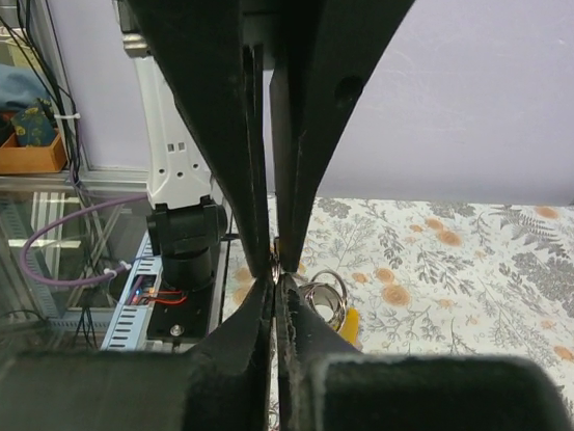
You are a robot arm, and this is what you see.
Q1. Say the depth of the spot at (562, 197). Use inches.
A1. 33.6 inches.

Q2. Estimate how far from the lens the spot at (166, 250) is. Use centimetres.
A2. 44.8 centimetres.

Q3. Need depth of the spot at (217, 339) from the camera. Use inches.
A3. 3.3 inches.

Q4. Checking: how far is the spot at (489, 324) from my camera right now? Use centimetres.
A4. 52.4 centimetres.

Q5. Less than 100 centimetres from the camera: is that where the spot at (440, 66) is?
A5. Yes.

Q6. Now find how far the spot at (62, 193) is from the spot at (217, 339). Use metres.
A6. 0.739 metres.

